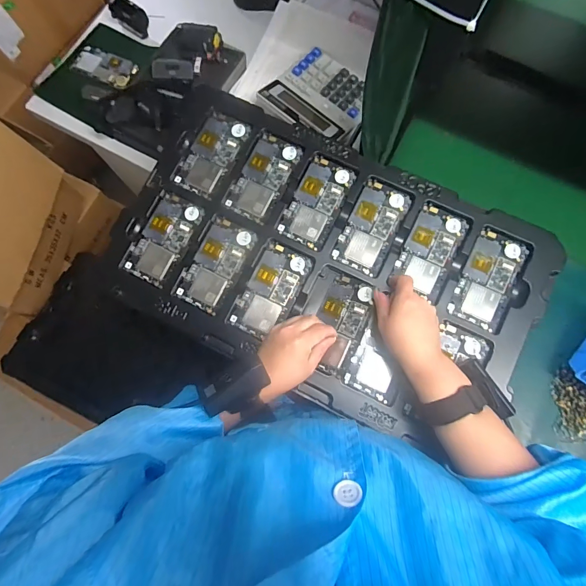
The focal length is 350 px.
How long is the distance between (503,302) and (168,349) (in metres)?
0.71

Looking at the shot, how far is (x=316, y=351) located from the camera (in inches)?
15.78

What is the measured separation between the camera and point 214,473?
257 mm

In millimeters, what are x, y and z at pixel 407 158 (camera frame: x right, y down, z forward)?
(204, -239, 613)

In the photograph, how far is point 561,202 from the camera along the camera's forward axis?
0.65 metres

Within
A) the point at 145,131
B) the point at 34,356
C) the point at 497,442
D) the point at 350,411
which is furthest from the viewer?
the point at 34,356

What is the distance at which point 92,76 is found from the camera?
2.223 feet

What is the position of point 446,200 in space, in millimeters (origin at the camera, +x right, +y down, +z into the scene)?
(207, -125, 468)

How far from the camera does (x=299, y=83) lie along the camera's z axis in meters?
0.59

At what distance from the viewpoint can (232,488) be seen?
9.56 inches

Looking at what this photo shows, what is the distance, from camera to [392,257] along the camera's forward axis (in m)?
0.46

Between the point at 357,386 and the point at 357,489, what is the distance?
200 millimetres

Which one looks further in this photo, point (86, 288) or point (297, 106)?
point (86, 288)

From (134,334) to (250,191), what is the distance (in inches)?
21.71

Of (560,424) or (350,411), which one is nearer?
(350,411)

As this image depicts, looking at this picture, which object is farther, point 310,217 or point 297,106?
point 297,106

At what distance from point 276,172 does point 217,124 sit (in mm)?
113

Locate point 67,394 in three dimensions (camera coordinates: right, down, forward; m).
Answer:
(-0.547, 0.244, 0.835)

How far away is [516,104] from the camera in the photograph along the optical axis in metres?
0.85

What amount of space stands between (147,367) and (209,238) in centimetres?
51.8

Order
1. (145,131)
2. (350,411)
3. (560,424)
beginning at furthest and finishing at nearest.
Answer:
(145,131) → (560,424) → (350,411)

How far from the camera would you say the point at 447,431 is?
352mm

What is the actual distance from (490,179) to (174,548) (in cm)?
69.8
